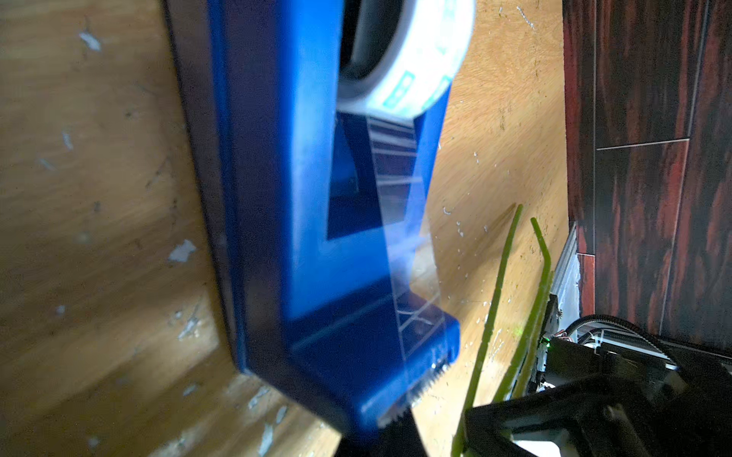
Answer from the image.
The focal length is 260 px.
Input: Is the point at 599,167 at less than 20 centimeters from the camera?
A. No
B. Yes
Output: A.
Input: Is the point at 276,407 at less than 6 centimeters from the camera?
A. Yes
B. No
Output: B.
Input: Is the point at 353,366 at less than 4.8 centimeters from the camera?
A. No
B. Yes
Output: A.
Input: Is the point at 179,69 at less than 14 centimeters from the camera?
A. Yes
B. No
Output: A.
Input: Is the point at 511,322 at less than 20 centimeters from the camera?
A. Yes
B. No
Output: B.
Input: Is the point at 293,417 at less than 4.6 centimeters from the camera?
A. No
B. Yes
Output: A.
